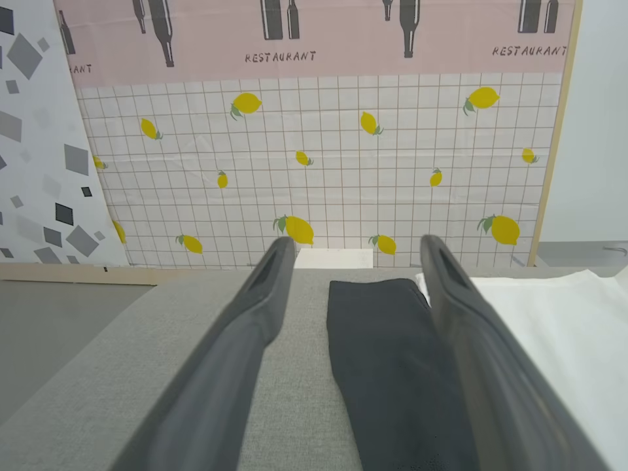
Query: What's the distance to point (285, 279) from the camera position? Use centimetres. A rough figure will do. Tell me briefly.
Result: Roughly 10 cm from the viewpoint.
Query: What's the camera depth reading for point (481, 122)? Use centimetres. A rough figure will do. Tell me briefly.
Result: Maybe 75 cm.
Query: Point (609, 112) — depth? Use centimetres. A rough figure will do. Tell me briefly.
Result: Point (609, 112) sits about 81 cm away.
Query: Compute the depth of point (197, 144) in camera coordinates. Use centimetres. A rough figure will do. Tell me briefly.
Result: About 89 cm.
Query: How far away does point (573, 203) sit from the point where this was shot? Use centimetres. A rough figure will do. Tell me briefly.
Result: Estimated at 94 cm.
Query: Give the depth of point (408, 186) relative to the camera. Use centimetres. A rough figure will do. Tell me briefly.
Result: About 85 cm from the camera.
Query: how far away is point (517, 153) from the camera in this shot
Use centimetres. A rough figure will do. Tell me briefly.
Result: Roughly 76 cm from the viewpoint.
